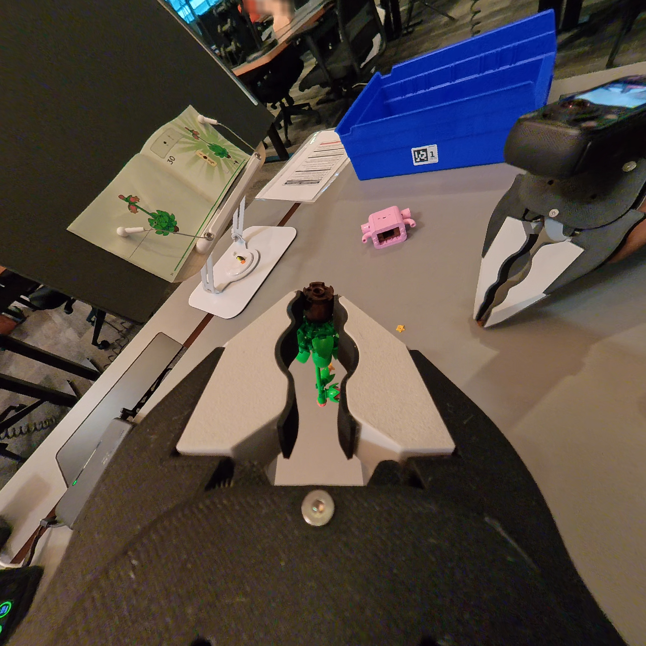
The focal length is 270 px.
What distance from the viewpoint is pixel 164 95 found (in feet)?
1.19

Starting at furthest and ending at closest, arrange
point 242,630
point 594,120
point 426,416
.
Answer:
point 594,120 → point 426,416 → point 242,630

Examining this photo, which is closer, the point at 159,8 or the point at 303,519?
the point at 303,519

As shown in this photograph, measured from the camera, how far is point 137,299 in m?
0.29

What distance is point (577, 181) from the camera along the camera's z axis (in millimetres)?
193

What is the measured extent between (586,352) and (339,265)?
1.008 feet

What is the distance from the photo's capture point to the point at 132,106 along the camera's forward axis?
1.095ft

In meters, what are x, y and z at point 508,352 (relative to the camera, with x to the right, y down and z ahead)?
(0.183, 0.029, 0.268)

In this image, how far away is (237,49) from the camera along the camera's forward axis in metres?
1.90

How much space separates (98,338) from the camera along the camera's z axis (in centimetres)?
203.7

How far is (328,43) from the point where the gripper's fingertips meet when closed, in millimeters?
2761

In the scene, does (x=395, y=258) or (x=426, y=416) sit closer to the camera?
(x=426, y=416)

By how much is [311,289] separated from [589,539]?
25.3 cm

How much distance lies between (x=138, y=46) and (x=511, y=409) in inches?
24.02

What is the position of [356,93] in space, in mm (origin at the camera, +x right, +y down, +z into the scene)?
(307, -2128, 2507)

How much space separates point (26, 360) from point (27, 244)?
3.20 m

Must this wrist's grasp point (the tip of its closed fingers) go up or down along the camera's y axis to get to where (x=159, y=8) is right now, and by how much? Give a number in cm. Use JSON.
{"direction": "up", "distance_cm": 43.8}

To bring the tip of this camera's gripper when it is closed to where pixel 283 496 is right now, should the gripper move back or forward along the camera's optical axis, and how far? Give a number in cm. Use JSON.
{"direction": "back", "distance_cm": 10.1}

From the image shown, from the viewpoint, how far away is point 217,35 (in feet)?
6.59

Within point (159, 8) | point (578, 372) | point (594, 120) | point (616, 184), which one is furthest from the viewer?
point (159, 8)

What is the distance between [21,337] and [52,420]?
1728mm

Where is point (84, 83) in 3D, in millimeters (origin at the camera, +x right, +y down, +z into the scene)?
(-268, -269, 305)

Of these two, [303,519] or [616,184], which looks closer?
[303,519]

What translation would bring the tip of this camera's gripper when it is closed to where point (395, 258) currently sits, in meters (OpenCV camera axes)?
(0.106, -0.080, 0.242)

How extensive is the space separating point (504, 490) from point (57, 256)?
36.7 cm

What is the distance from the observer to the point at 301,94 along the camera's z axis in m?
3.45

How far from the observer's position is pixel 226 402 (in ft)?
0.25
